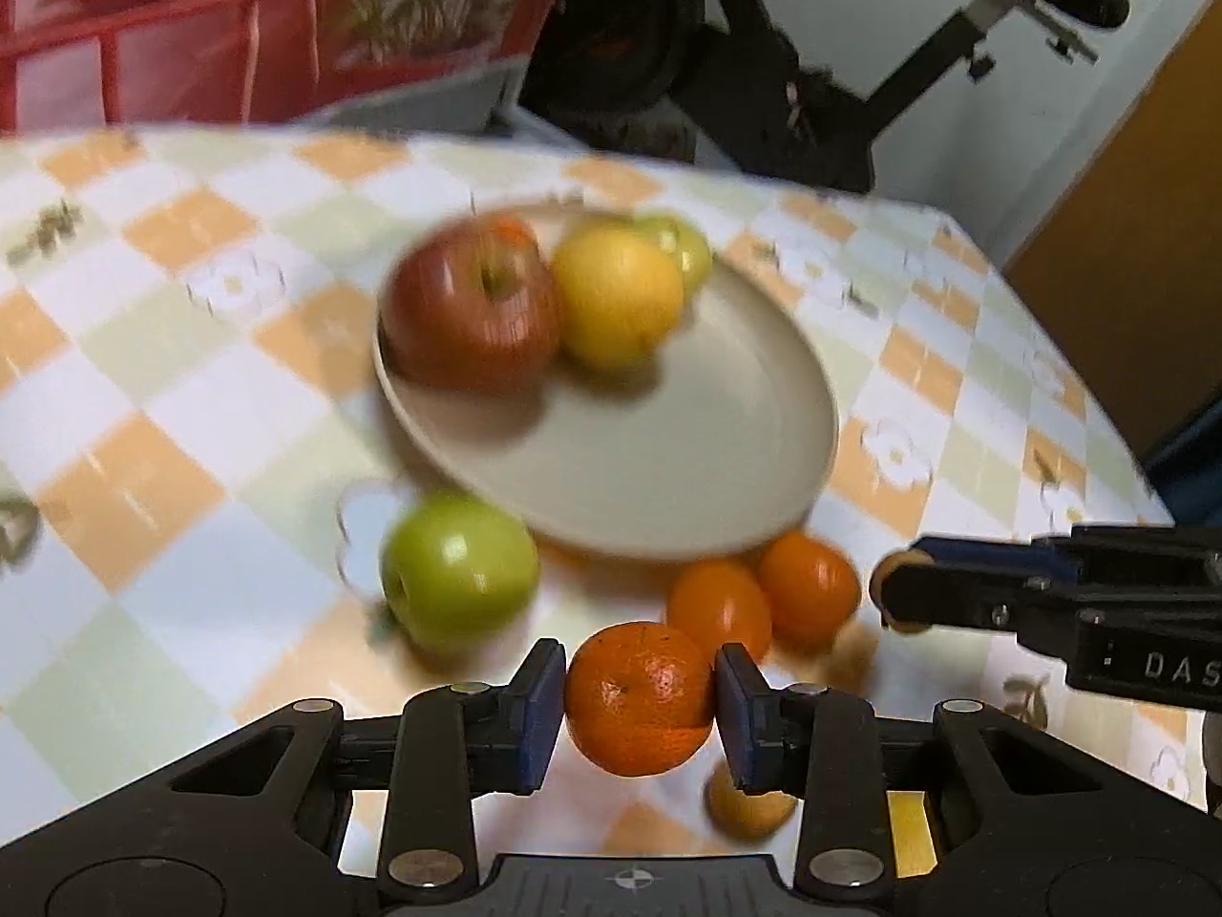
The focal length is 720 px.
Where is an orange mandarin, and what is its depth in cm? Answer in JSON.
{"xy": [640, 696], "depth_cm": 14.9}
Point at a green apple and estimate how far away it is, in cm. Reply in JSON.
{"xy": [457, 568], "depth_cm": 18.8}
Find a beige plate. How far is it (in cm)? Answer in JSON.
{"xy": [698, 455], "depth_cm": 29.2}
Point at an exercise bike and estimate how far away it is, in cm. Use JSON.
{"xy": [793, 53], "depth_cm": 92.1}
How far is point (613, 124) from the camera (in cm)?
129.1
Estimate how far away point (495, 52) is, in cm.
103.8
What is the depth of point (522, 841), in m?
0.188
